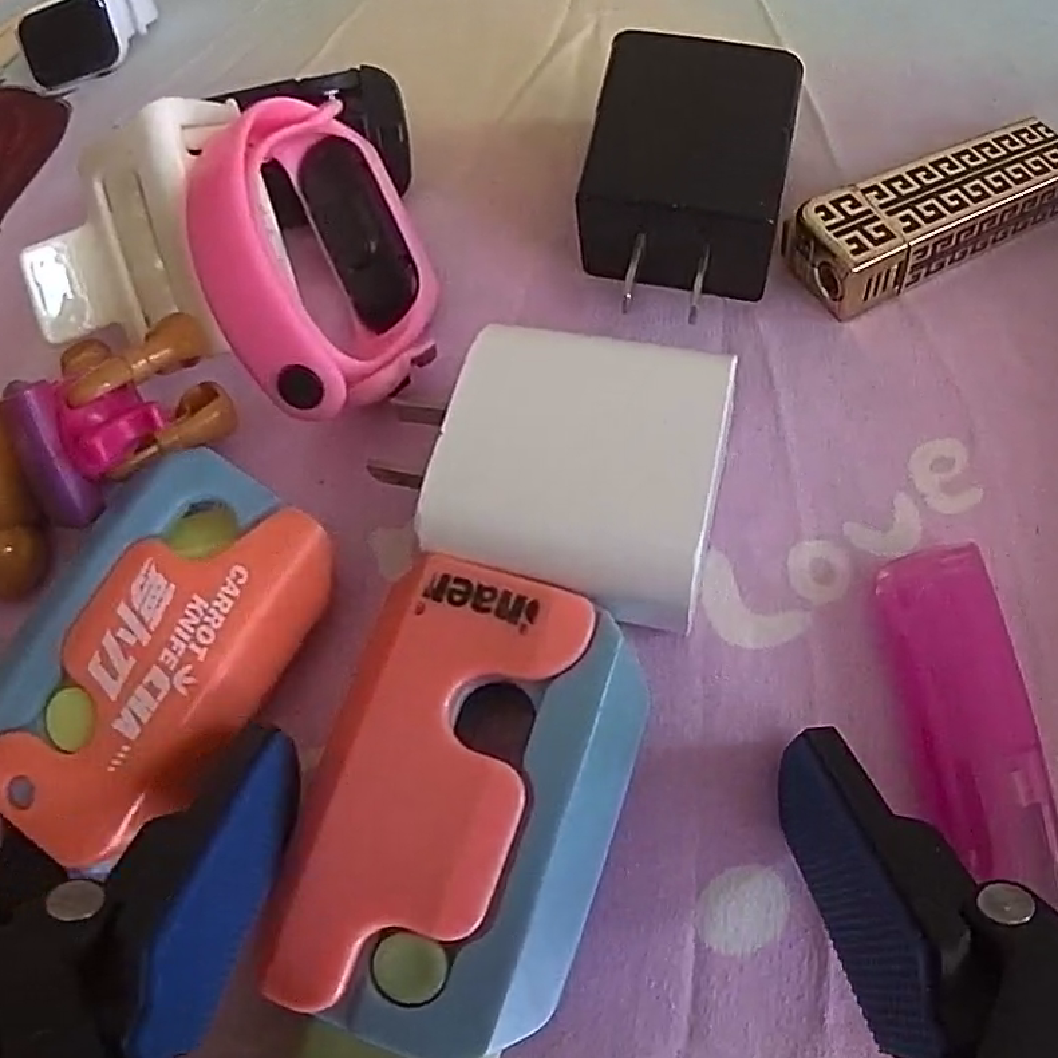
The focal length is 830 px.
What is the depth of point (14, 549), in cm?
13.4
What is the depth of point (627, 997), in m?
0.10
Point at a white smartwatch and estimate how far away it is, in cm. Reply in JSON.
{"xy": [81, 26], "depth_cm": 21.2}
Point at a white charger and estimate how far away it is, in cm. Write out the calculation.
Location: (584, 484)
Endpoints: (437, 443), (715, 496)
Apparent span = √((715 - 437)² + (496 - 443)²) = 283 px
True span ≈ 4.1 cm
Depth = focal length · true span / apparent span = 830 · 4.1 / 283 = 12.0 cm
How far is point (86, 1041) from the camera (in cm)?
5.5
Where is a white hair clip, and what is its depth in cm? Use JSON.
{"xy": [130, 202], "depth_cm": 13.9}
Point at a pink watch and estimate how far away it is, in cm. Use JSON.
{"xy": [328, 257], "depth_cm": 16.1}
